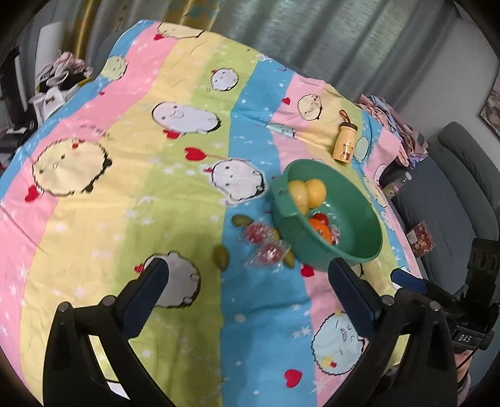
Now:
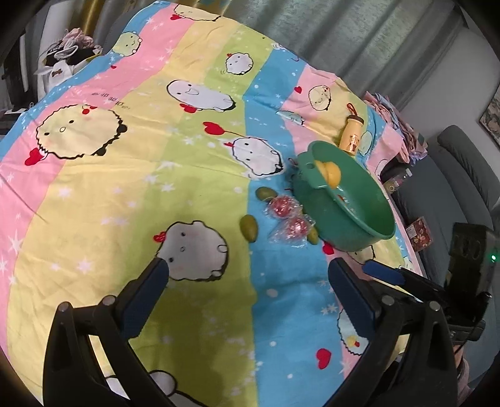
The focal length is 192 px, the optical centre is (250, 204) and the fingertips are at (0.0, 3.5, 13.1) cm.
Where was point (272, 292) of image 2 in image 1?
[240, 318]
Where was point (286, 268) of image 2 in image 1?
[257, 294]
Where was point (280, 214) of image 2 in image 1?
[254, 242]
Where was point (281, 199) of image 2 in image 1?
[254, 226]
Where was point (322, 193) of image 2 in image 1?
[294, 220]
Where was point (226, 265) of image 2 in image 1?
[197, 292]
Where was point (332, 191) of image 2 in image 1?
[308, 216]
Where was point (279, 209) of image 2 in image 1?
[252, 236]
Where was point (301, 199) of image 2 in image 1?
[277, 224]
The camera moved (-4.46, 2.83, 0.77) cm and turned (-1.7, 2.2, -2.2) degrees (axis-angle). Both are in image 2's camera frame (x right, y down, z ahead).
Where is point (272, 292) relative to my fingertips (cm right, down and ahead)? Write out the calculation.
Same point in image 1: (240, 318)
Lens distortion: too large to triangulate
Depth by eye ≈ 17.9 cm
Right of the camera ≈ 2.2 cm
Down from the camera ≈ 8.9 cm
Offset = (right, down, depth) − fingertips = (2.2, 8.9, 17.9) − (0.0, 3.5, 13.1) = (2.2, 5.4, 4.8) cm
Between the fingers? no
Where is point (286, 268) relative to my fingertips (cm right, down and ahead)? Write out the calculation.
Same point in image 1: (257, 294)
Lens distortion: small
Corrected for the turn = (257, 294) rotated by (1.7, -2.2, 2.2) degrees = (246, 287)
Shift in x = 246 − 286 = -40 px
Pixels from centre = 246 − 250 = -4 px
Depth = (focal length × move right − pixels from centre × move ahead) / shift = (192 × (-4.46) − (-4) × 0.77) / (-40) = (-856.32 − (-3.08)) / (-40) = -853.24 / (-40) = 21.3 cm
Right of the camera ≈ 4.2 cm
Down from the camera ≈ 7.5 cm
Offset = (right, down, depth) − fingertips = (4.2, 7.5, 21.3) − (0.0, 3.5, 13.1) = (4.2, 4.0, 8.2) cm
Between the fingers? no
